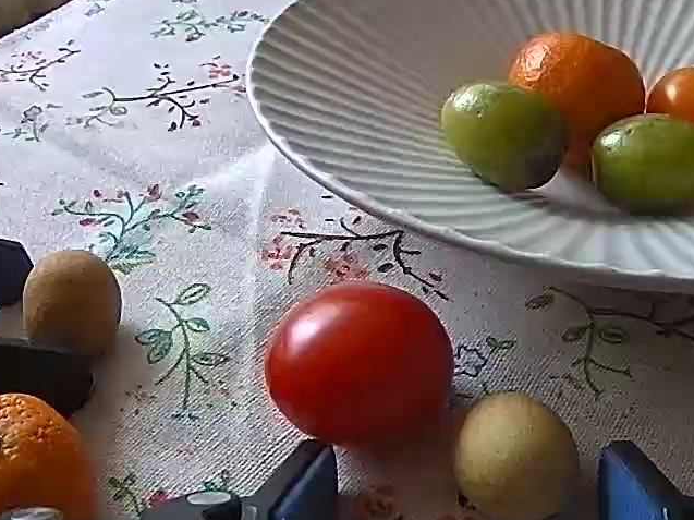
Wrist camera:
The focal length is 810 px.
Roughly how far is the orange at (10,452) from the green fruit at (506,133) in the actual scene, in millimetres?
137 millimeters
From this photo, how wide is the red tomato at (361,360), in millimetres?
38 millimeters
Any idea how wide the green fruit at (506,133) is, in millimetres?
34 millimeters
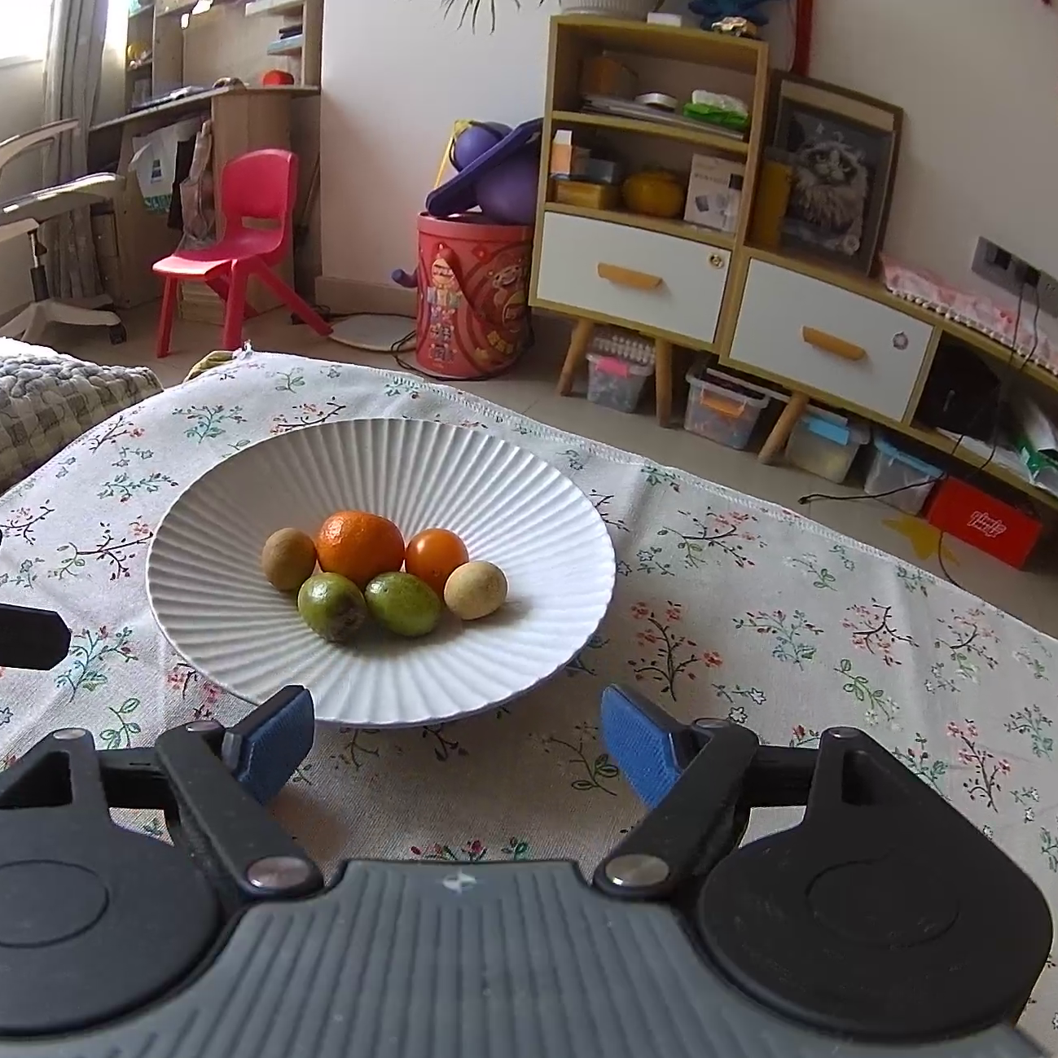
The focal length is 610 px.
Roughly how far is the orange at (360,546) from the pale brown round fruit at (287,560) in the actual scene, in millimetres?
34 millimeters
